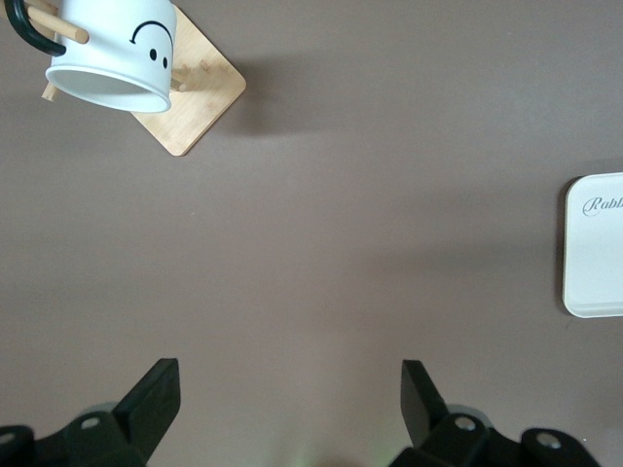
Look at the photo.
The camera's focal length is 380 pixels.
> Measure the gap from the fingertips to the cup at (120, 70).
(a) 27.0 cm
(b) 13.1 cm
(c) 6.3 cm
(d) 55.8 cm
a
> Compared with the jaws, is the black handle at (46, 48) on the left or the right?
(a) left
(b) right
a
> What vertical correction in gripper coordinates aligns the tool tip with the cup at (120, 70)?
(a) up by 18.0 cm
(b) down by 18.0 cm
a
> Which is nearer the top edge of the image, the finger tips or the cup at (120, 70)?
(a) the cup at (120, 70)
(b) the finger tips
a
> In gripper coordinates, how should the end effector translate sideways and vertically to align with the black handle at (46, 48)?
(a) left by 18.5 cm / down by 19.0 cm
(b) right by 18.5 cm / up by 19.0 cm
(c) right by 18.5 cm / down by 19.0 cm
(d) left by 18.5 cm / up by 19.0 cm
d
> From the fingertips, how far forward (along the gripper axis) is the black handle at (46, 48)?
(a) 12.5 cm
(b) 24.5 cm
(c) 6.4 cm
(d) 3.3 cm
a
